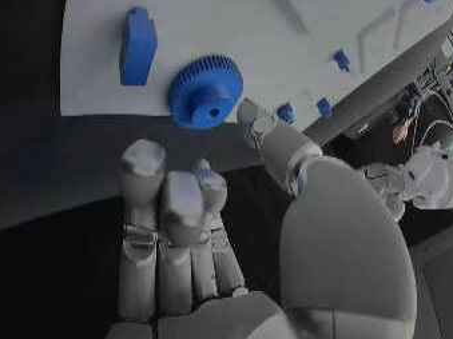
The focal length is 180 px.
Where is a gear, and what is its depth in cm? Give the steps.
Position in the image: (206, 92)
Endpoints: (205, 56), (205, 128)
Size in the image = 128 − 56 = 72 px
Real size ≈ 4.6 cm
Distance = focal length × real size / size in the image = 180 × 4.6 / 72 = 11.5 cm
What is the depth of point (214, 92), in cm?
11.7
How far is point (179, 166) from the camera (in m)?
0.247
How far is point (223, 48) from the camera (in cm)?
10.9
